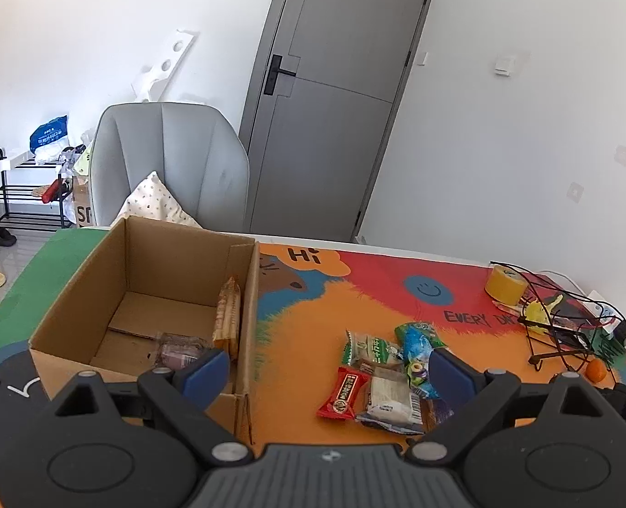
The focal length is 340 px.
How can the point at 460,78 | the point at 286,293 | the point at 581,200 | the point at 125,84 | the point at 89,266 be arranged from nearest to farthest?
the point at 89,266
the point at 286,293
the point at 581,200
the point at 460,78
the point at 125,84

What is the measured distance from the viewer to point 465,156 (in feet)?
4.110

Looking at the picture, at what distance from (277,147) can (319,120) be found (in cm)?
27.7

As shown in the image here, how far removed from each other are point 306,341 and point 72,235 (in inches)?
15.58

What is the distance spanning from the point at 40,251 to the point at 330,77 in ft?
5.512

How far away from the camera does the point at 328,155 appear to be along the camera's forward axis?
1904 mm

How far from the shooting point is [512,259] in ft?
3.220

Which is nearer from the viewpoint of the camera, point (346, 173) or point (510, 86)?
point (510, 86)

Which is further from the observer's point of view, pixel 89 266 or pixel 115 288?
pixel 115 288

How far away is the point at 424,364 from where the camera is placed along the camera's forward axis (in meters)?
0.301

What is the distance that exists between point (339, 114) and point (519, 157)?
1.087m

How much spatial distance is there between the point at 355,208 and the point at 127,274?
1.863 meters

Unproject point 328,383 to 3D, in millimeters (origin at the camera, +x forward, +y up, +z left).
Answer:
(323, -129, -15)

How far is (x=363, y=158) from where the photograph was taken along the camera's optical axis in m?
1.957

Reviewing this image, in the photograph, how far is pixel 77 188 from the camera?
1354 mm

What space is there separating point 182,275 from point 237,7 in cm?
166.4

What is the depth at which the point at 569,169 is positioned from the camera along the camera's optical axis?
2.521 feet

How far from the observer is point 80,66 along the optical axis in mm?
1300

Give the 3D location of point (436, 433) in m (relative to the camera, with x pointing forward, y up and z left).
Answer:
(0.063, -0.039, -0.026)

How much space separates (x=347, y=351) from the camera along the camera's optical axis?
1.130 ft

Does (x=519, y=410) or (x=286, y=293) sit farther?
(x=286, y=293)

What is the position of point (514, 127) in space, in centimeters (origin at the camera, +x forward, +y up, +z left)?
(98.9, 45.6, -69.8)

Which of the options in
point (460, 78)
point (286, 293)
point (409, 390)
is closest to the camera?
point (409, 390)
